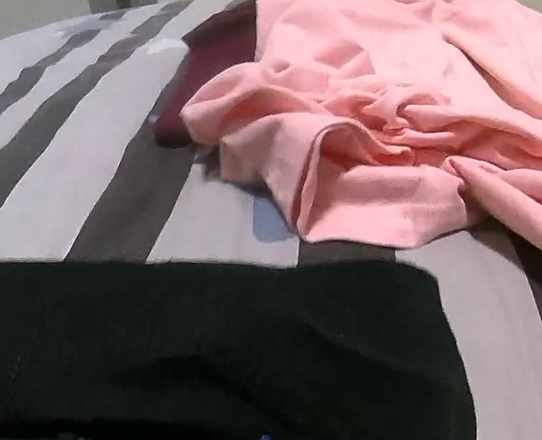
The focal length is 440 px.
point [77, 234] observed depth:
19 centimetres.
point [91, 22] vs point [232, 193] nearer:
Point [232, 193].
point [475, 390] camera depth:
13 centimetres.
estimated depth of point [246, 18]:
33 centimetres.
